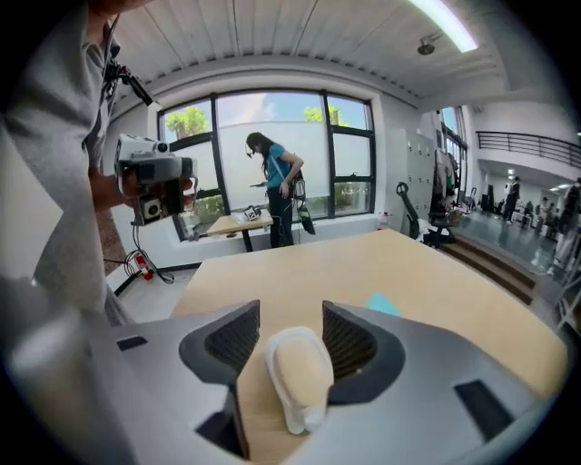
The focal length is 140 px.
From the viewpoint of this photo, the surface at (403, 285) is 32.2 cm away.
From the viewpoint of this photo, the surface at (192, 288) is 39.6 cm away.
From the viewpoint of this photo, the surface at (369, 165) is 212.2 cm away.
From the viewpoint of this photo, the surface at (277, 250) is 60.2 cm away.
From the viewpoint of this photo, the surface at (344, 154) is 199.4 cm away.
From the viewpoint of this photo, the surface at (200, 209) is 191.6 cm away.
